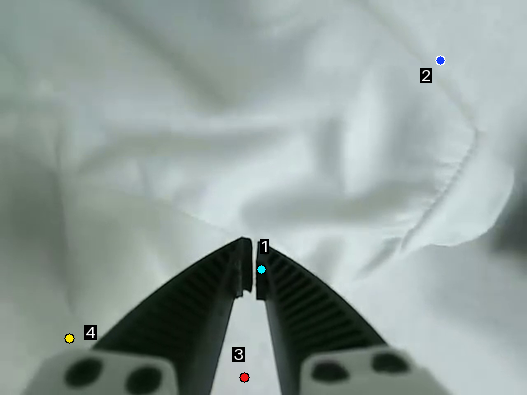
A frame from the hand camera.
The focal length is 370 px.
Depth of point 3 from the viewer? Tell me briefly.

About 0.230 metres from the camera.

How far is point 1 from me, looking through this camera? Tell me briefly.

The camera is 0.123 metres from point 1.

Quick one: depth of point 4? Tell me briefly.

About 0.221 metres.

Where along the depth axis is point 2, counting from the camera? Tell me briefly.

Around 0.164 metres.

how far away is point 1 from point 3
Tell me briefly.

I get 0.138 metres.

